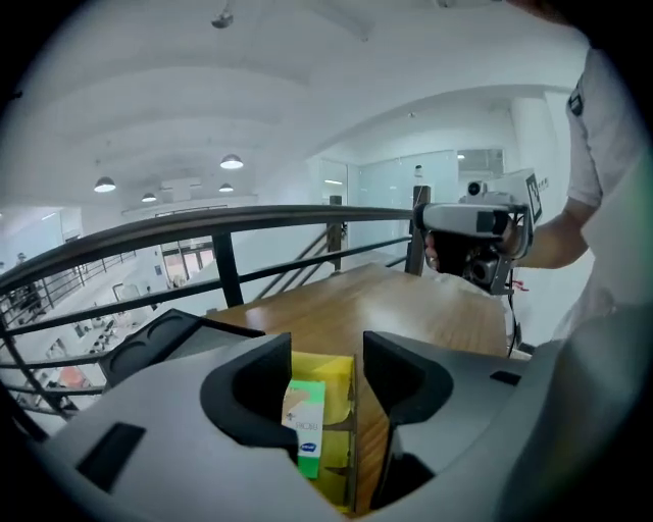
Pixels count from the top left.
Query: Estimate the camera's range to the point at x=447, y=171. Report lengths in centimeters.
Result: 317.3 cm
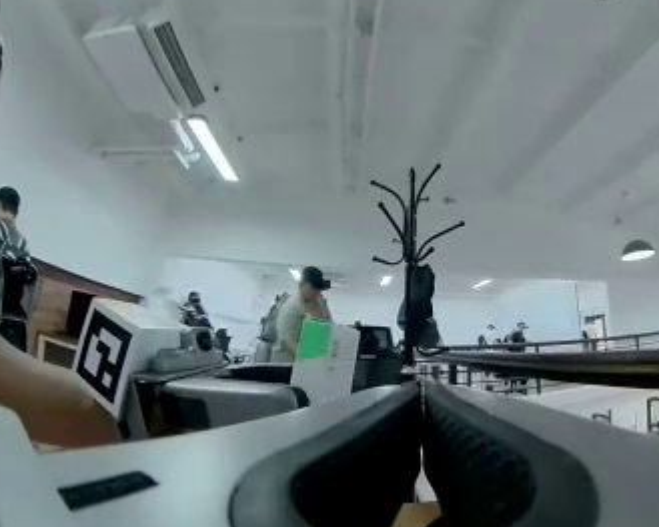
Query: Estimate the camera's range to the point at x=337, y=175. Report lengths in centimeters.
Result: 542.5 cm
